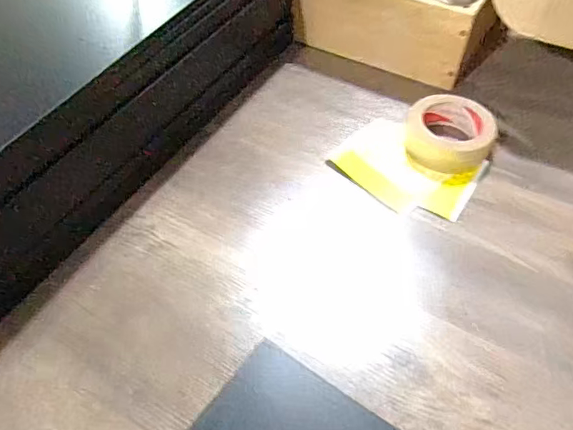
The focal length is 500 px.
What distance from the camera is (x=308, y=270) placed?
56.4cm

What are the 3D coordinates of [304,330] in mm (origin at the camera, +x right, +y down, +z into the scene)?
(18, 117, 510)

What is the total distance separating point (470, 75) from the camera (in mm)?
785

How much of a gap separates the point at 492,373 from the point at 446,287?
9.9 centimetres

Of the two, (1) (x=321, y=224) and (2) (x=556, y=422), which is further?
(1) (x=321, y=224)

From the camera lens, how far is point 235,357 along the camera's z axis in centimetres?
48.8

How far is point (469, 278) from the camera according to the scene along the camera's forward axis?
1.799ft

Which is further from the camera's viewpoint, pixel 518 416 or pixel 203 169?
pixel 203 169

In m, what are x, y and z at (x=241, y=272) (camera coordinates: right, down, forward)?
(-0.049, 0.063, 0.555)

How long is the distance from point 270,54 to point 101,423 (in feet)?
1.87

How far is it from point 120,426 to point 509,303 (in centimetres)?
40.0

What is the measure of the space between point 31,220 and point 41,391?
0.16 m

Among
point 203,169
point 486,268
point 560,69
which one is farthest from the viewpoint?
point 560,69

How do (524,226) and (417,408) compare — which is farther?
(524,226)

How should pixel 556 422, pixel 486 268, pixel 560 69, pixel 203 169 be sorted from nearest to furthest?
pixel 556 422, pixel 486 268, pixel 203 169, pixel 560 69

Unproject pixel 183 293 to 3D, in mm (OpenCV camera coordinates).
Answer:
(-109, 84, 536)

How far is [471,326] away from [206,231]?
0.31m

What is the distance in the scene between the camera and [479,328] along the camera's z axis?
0.51 m

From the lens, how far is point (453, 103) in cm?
66.8

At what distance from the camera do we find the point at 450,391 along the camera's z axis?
0.47m

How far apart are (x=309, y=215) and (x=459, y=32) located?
32.9 centimetres

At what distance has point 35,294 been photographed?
1.728ft

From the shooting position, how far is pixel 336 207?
621 millimetres
